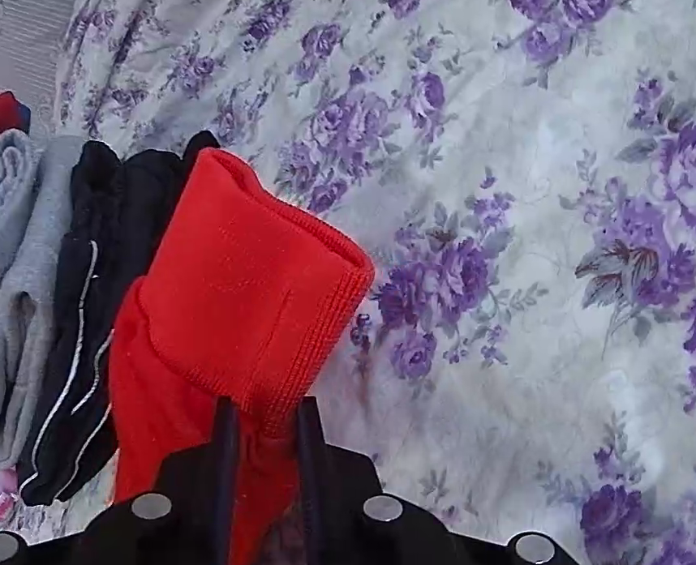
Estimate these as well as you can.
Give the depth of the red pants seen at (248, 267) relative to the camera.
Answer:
The camera is 0.127 m from the red pants seen at (248, 267).
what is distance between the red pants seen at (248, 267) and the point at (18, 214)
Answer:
My estimate is 0.217 m.
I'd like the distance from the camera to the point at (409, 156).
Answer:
Its depth is about 0.178 m.
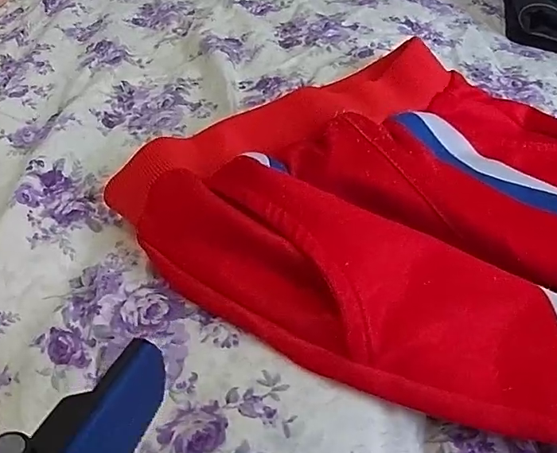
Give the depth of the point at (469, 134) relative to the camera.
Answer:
The camera is 0.272 m from the point at (469, 134).
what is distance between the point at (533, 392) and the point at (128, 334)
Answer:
My estimate is 0.144 m.
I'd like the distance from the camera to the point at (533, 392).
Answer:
Its depth is about 0.142 m.
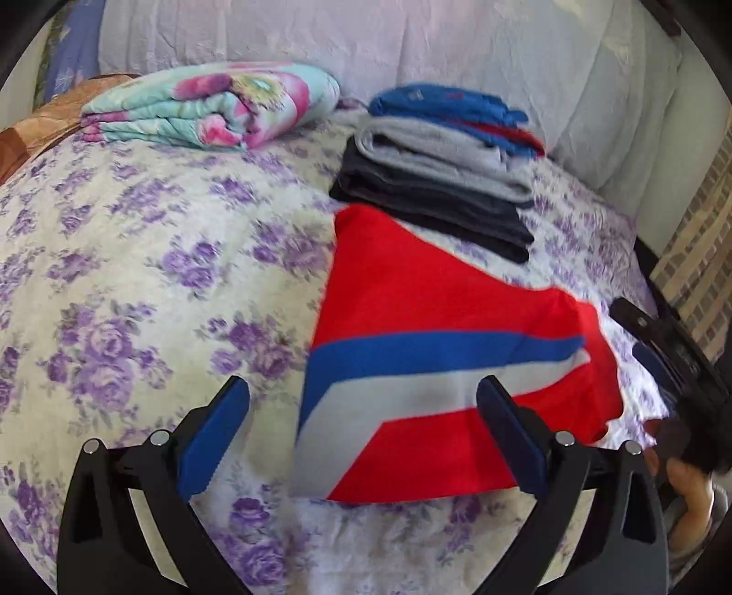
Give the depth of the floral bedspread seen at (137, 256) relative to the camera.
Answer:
The camera is 0.141 m from the floral bedspread seen at (137, 256).
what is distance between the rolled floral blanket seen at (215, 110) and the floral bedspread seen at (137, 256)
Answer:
My estimate is 0.256 m.
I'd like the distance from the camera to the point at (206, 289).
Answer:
Its depth is about 0.157 m.
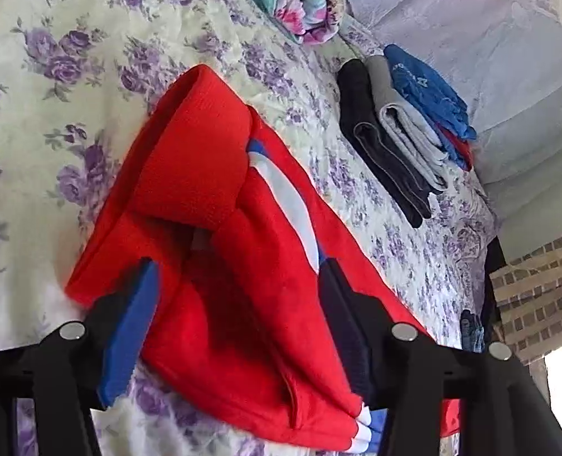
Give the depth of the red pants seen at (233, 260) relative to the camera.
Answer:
The camera is 0.137 m from the red pants seen at (233, 260).
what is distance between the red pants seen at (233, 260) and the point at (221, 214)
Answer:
My estimate is 0.019 m.
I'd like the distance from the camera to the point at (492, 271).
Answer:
Its depth is about 1.040 m.
